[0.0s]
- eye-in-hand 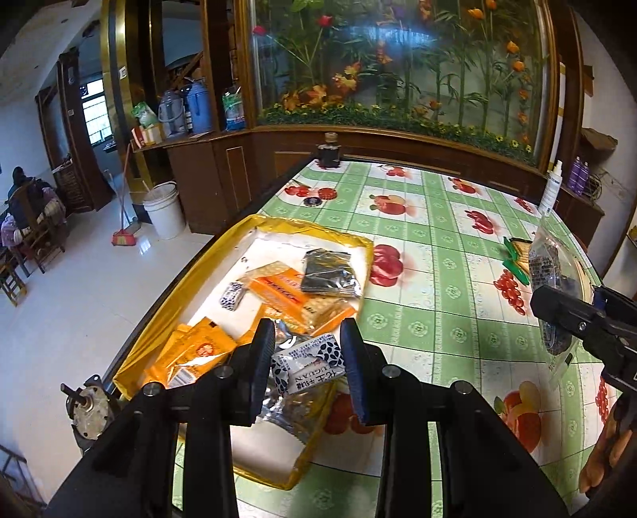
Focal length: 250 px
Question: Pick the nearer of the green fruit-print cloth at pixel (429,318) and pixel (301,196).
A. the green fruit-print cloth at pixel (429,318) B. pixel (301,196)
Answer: A. the green fruit-print cloth at pixel (429,318)

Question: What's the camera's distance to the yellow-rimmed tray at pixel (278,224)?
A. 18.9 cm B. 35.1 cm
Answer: B. 35.1 cm

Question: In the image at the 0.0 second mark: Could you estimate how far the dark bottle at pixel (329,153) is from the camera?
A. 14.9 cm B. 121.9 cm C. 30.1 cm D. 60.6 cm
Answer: D. 60.6 cm

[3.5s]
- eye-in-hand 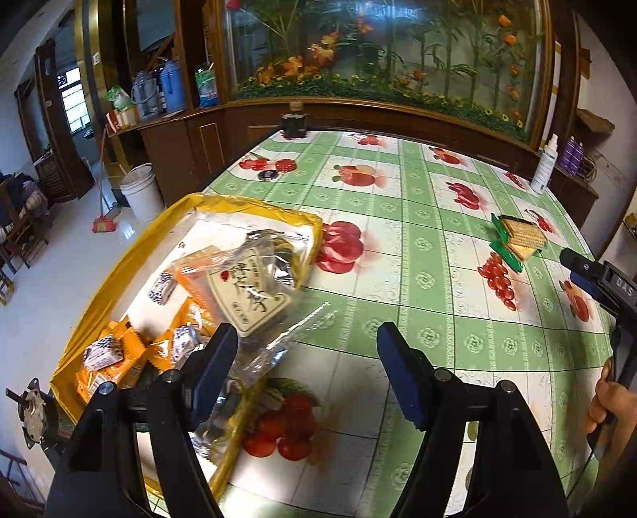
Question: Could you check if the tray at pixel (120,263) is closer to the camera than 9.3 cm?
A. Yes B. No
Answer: B. No

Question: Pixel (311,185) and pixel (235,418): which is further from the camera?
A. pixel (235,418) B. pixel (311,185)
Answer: B. pixel (311,185)

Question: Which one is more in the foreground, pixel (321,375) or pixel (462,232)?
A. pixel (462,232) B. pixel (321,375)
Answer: B. pixel (321,375)

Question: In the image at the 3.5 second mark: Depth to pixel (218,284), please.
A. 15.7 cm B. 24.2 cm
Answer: A. 15.7 cm

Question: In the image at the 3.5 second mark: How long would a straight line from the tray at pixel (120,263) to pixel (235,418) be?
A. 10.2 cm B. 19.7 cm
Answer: B. 19.7 cm

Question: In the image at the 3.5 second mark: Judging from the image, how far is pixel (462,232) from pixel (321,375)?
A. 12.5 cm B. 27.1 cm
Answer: B. 27.1 cm

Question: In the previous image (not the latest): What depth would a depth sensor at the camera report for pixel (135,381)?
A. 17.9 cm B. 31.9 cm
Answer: A. 17.9 cm

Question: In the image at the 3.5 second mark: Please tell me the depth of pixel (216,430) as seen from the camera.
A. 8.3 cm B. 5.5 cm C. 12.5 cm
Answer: C. 12.5 cm

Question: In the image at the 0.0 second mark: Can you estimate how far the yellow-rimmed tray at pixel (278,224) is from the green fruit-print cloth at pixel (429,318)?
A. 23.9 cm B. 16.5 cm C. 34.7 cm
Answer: A. 23.9 cm

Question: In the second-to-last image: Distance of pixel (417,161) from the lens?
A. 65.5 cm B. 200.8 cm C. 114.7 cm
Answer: C. 114.7 cm

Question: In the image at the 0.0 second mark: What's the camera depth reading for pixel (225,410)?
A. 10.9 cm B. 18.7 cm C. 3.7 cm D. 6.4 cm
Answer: D. 6.4 cm

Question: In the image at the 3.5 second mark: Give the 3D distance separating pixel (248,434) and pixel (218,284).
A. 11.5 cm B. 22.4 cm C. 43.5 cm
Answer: A. 11.5 cm

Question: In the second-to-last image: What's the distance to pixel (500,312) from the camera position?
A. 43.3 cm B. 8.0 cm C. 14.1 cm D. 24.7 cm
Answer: D. 24.7 cm

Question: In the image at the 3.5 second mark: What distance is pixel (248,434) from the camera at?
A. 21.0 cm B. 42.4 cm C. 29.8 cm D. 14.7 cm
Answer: D. 14.7 cm

